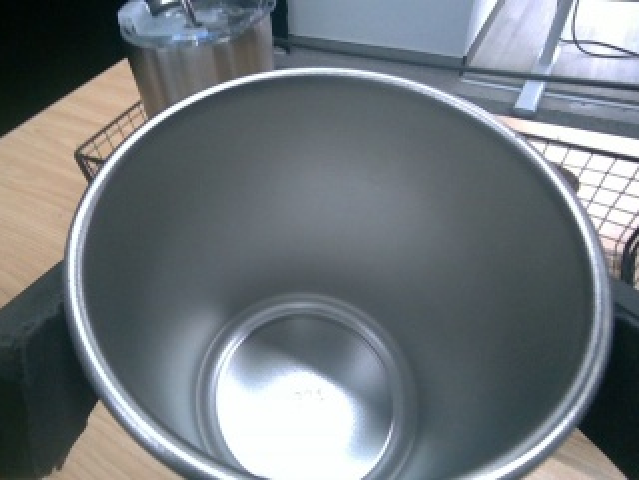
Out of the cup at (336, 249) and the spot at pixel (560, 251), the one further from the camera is the cup at (336, 249).
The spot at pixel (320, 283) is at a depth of 12.0 centimeters.
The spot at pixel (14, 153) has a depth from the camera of 45.2 centimeters.
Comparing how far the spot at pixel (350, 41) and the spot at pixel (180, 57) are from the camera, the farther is the spot at pixel (350, 41).
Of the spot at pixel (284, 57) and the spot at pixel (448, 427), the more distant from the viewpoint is the spot at pixel (284, 57).
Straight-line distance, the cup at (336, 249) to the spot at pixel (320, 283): 1.2 centimeters.
